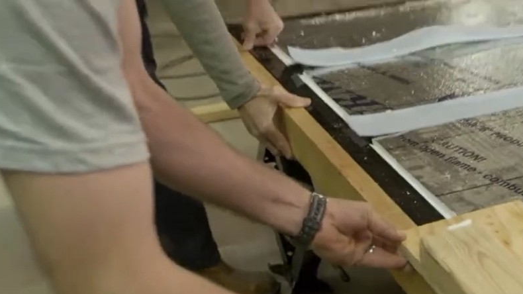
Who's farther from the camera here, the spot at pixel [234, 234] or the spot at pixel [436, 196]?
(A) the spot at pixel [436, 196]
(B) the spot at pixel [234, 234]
B
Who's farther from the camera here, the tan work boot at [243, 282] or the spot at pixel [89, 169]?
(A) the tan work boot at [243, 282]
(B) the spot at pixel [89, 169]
A
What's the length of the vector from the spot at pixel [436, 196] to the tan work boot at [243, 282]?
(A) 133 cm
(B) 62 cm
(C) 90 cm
C
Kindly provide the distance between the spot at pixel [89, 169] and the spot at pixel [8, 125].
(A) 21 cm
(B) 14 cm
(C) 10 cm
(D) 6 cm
C
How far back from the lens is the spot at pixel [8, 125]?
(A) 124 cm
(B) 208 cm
A
